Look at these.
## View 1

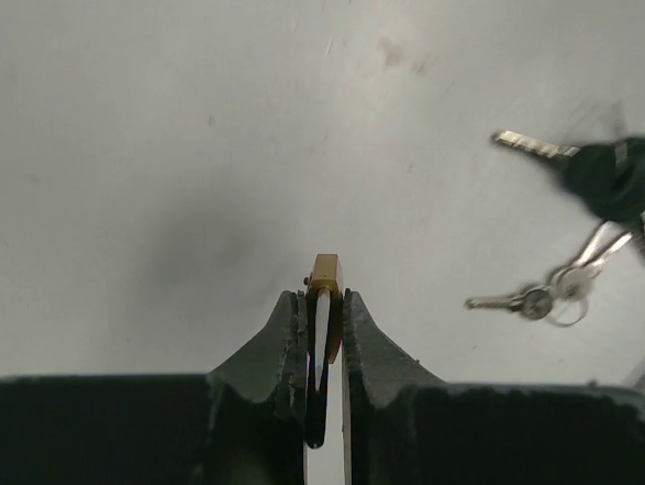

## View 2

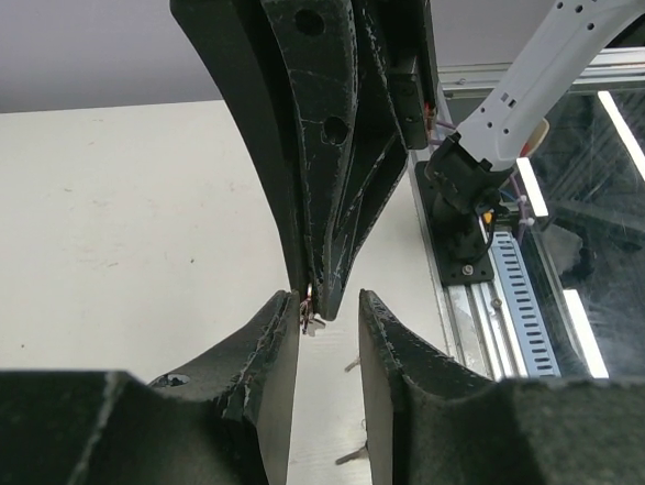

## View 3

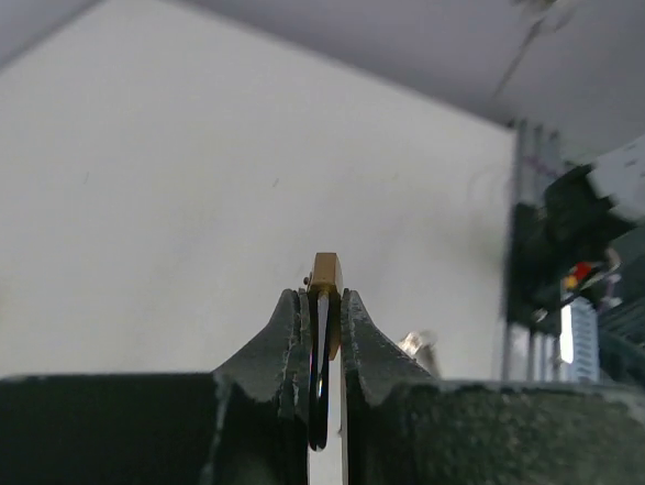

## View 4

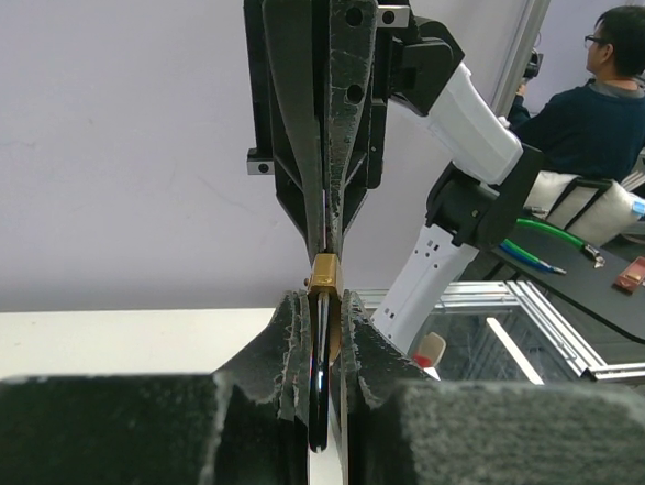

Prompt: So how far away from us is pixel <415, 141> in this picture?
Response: 77.4cm or so.

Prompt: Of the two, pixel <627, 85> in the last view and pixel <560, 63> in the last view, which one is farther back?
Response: I think pixel <560, 63> in the last view.

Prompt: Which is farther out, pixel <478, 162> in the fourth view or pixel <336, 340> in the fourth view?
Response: It would be pixel <478, 162> in the fourth view.

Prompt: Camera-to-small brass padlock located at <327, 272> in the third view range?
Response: The small brass padlock located at <327, 272> in the third view sits about 14.6cm away.

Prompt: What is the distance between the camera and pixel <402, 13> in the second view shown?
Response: About 13.6cm from the camera.

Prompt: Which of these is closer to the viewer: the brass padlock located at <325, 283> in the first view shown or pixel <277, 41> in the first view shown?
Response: Going with the brass padlock located at <325, 283> in the first view shown.

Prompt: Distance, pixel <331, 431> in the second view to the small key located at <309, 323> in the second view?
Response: Best guess: 33.9cm.

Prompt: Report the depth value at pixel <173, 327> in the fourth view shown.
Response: I'd estimate 76.5cm.

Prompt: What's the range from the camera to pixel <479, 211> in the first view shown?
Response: Looks like 20.2cm.

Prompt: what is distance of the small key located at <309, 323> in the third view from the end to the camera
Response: It's about 17.7cm away.

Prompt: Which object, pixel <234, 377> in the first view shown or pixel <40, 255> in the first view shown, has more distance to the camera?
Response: That's pixel <40, 255> in the first view shown.

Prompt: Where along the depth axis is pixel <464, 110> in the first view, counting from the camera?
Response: Estimated at 19.1cm.

